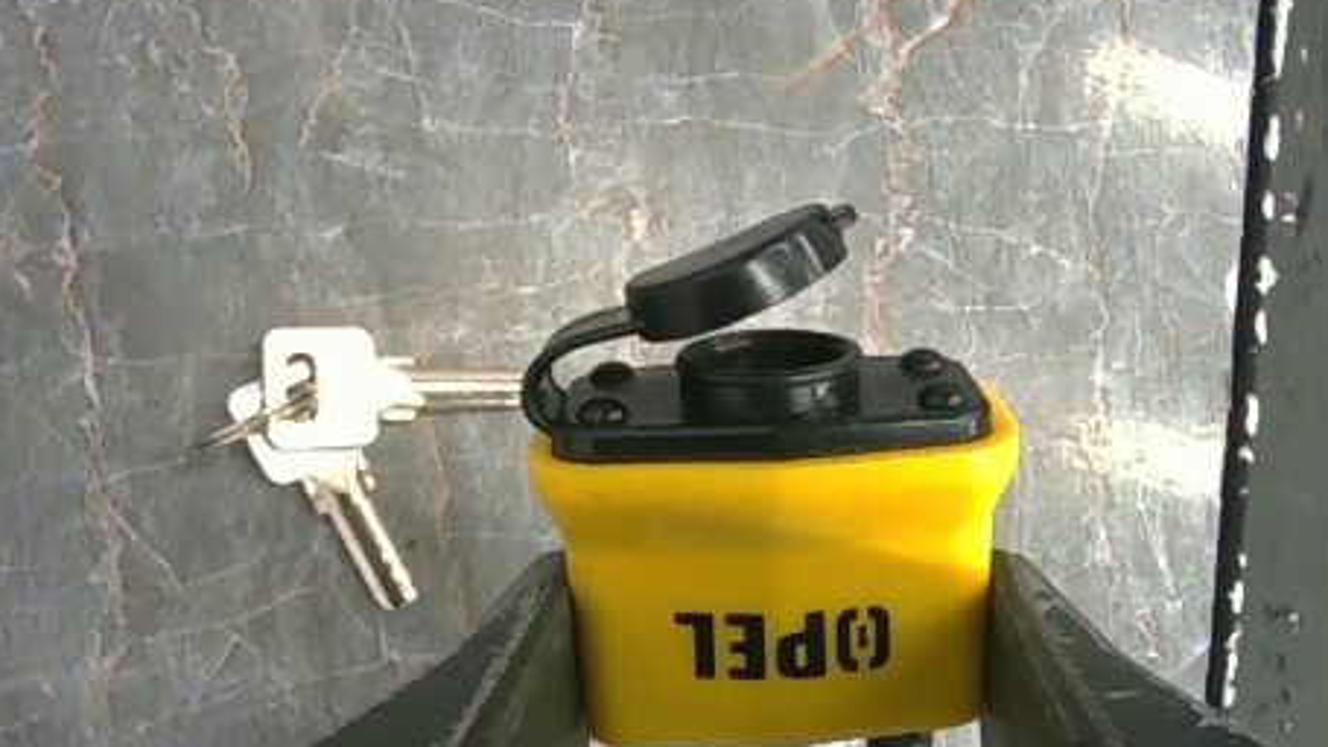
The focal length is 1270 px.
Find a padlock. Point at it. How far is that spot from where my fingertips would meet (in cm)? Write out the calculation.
Where the fingertips would meet: pixel (788, 585), depth ≈ 14.9 cm
Padlock: pixel (771, 474), depth ≈ 12.1 cm
Ahead = object depth − fingertip depth = 12.1 − 14.9 = -2.8 cm
Right of the fingertips ≈ -0.1 cm
Down from the fingertips ≈ -1.4 cm
Total distance = √(ahead² + right² + down²) = √((-2.8)² + (-0.1)² + (-1.4)²) = 3.1 cm
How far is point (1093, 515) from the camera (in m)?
0.262
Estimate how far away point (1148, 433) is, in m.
0.271
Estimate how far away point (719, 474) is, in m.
0.121
